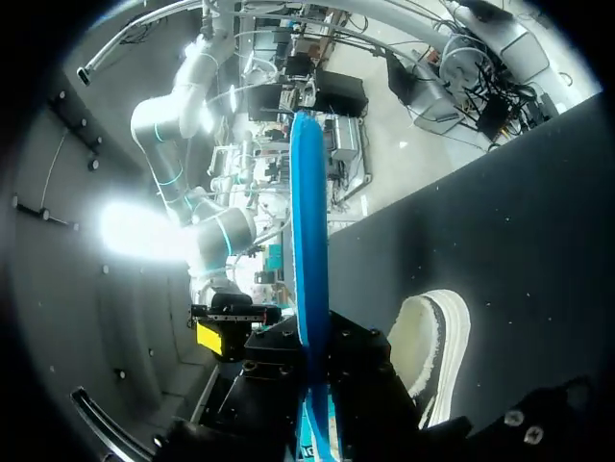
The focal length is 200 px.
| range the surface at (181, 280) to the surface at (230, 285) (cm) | 365 |
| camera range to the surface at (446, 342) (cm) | 15 |
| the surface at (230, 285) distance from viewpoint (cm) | 35 |
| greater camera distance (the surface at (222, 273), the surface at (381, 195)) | surface at (381, 195) |
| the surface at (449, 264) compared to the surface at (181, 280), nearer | surface at (449, 264) |
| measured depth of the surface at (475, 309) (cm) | 14 |
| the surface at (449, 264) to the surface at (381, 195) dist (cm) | 147 |
